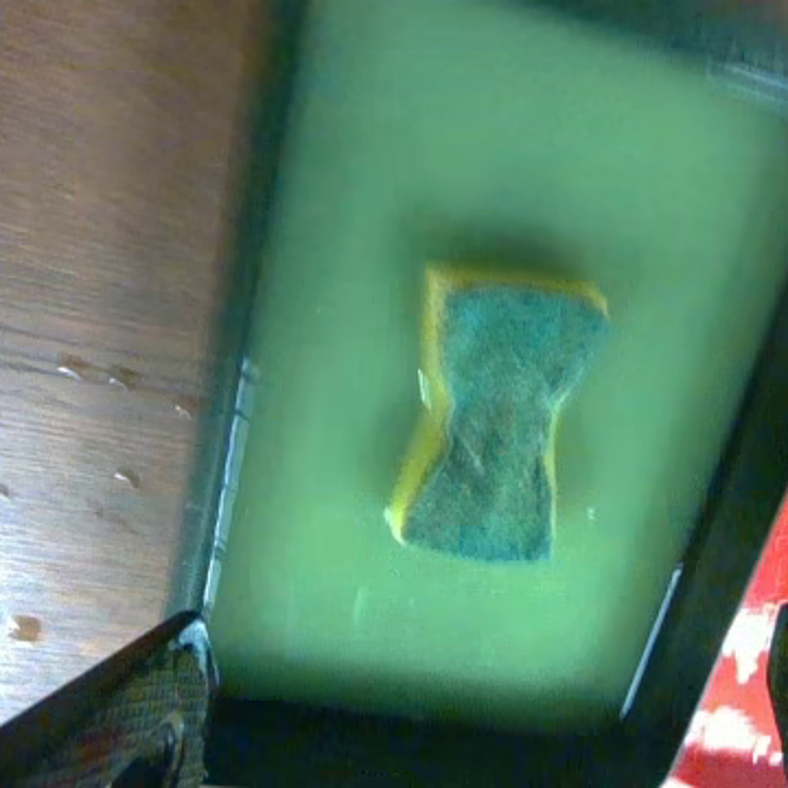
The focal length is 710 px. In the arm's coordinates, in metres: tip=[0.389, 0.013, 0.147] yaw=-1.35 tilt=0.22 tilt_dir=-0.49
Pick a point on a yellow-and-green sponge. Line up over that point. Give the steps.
Yellow-and-green sponge: pixel (495, 416)
Spot straight below the gripper: (432, 379)
Offset right in the picture ≈ 0.019 m
Offset up in the picture ≈ -0.011 m
Picture right, in the arm's axes = (cos(yaw), sin(yaw)) = (cos(-1.35), sin(-1.35)) = (0.219, -0.976)
Picture up, in the arm's axes = (-sin(yaw), cos(yaw)) = (0.976, 0.219)
Move = offset right × picture right + offset up × picture up = 0.019 × (0.219, -0.976) + (-0.011) × (0.976, 0.219) = (-0.007, -0.021) m
New position = tip + move = (0.389, 0.013) + (-0.007, -0.021) = (0.382, -0.008) m
Length of the move = √((-0.007)² + (-0.021)²) = 0.022 m
Already lined up (within 0.02 m)? 0.022 ≥ 0.02, so no
